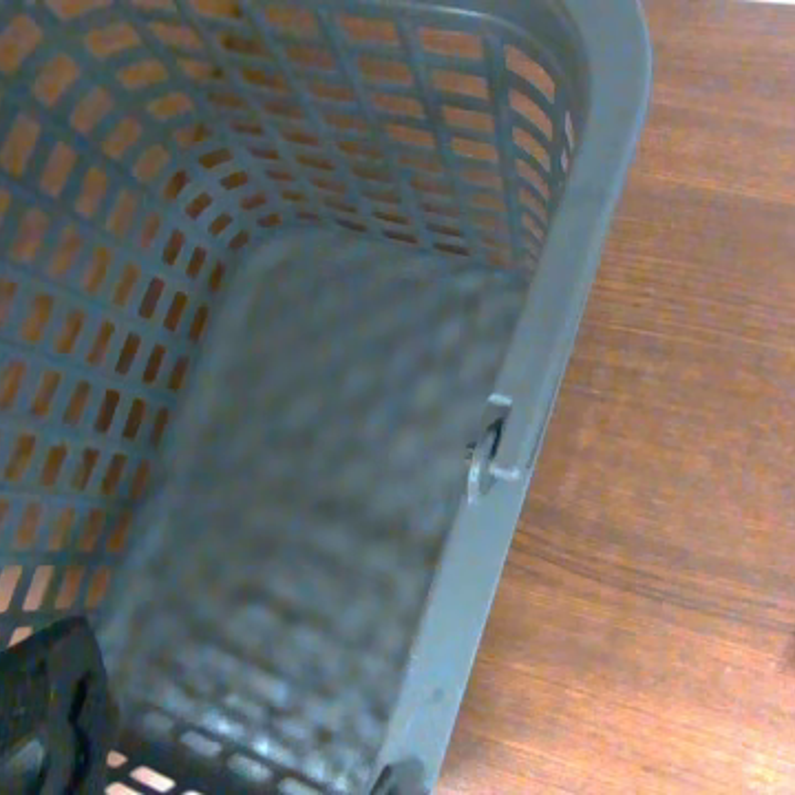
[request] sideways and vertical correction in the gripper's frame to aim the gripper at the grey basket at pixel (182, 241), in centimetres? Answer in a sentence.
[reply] The alignment correction needed for the grey basket at pixel (182, 241) in the gripper's frame is 17.7 cm to the left and 3.8 cm down.
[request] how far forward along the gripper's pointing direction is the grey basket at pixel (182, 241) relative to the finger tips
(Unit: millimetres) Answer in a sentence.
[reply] Ignoring sideways offset, the grey basket at pixel (182, 241) is ahead of the fingertips along the gripper's axis by 382 mm.
